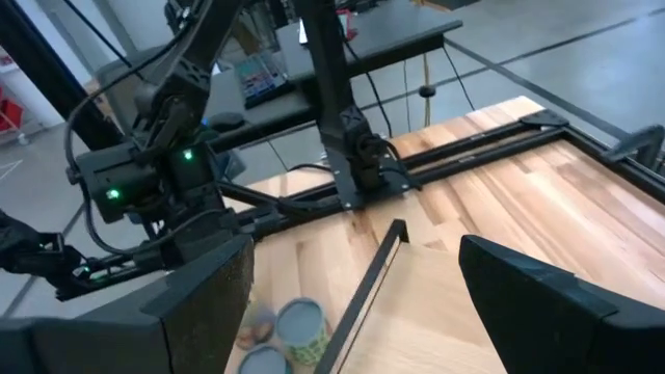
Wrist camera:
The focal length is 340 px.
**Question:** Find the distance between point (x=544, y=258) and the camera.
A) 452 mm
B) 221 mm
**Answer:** A

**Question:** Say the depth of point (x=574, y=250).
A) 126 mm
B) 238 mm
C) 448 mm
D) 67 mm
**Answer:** C

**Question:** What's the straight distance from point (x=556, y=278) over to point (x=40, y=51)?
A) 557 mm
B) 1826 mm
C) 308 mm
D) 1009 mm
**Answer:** A

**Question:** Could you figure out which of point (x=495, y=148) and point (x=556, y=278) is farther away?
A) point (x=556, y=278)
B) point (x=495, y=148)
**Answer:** B

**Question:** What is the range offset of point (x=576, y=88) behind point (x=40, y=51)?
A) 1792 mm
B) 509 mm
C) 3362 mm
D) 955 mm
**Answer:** A

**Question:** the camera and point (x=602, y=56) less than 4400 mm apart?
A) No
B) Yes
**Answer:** B

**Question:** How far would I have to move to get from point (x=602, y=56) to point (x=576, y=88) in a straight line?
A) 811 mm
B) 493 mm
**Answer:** B

